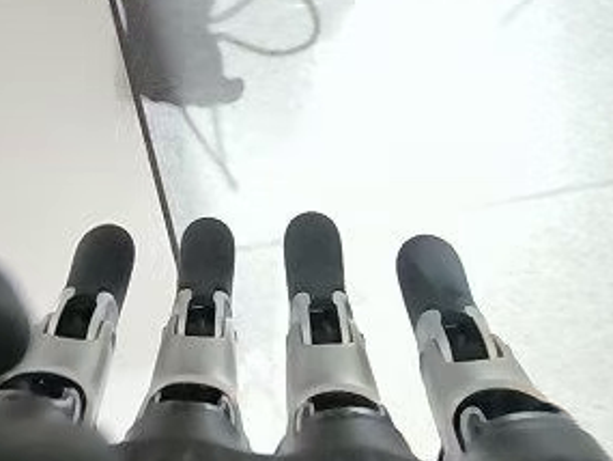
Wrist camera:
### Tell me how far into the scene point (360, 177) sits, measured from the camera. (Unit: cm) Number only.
57.7

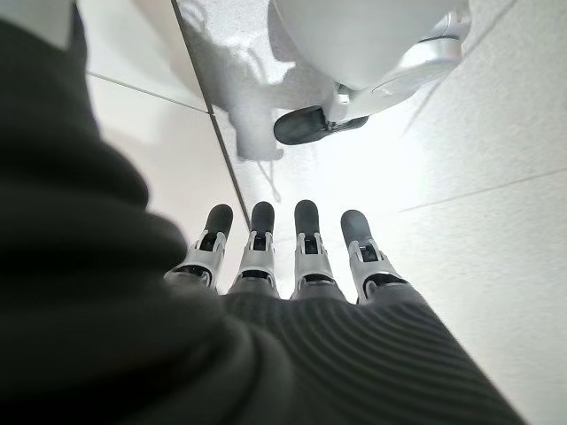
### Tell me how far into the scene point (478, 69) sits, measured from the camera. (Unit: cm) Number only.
44.0

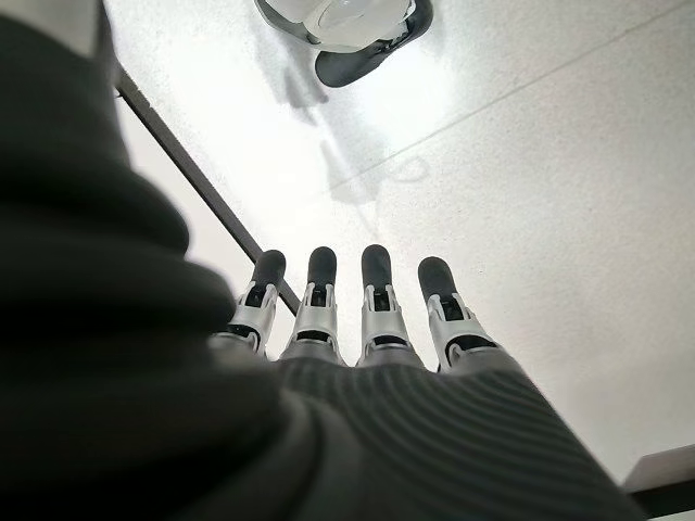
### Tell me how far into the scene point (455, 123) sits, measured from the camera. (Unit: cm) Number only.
51.9

